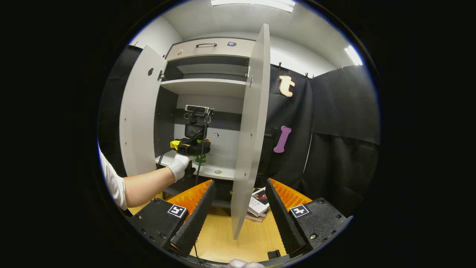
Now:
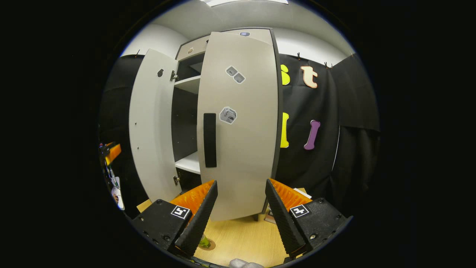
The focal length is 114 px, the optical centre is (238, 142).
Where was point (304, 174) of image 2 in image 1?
[274, 175]
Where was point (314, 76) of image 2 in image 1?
[291, 85]
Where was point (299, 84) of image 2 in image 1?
[275, 92]
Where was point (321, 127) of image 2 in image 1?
[291, 133]
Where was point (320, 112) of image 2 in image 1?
[292, 119]
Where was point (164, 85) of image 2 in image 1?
[152, 84]
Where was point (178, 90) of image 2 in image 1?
[163, 89]
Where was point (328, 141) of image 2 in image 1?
[299, 145]
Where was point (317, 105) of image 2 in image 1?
[290, 113]
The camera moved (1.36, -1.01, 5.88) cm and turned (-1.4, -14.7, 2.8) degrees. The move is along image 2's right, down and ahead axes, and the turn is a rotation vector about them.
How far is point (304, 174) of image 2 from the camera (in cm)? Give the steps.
Same point in image 1: (274, 175)
Lens distortion: too large to triangulate
Depth ≈ 96.9 cm
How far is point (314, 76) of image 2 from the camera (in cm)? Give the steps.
Same point in image 1: (291, 85)
Lens distortion: too large to triangulate
Depth ≈ 72.2 cm
